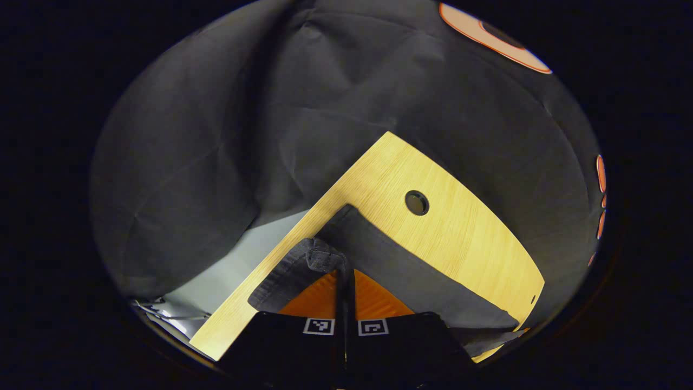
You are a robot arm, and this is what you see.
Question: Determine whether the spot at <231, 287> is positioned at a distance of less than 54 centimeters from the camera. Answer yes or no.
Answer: no

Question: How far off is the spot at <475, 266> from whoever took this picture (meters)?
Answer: Around 0.254 meters.

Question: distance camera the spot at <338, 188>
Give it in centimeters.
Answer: Maybe 28.0 centimeters.

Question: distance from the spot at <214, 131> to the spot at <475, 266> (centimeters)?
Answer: I'd say 65.6 centimeters.

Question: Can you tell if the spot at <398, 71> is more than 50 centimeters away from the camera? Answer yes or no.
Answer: no

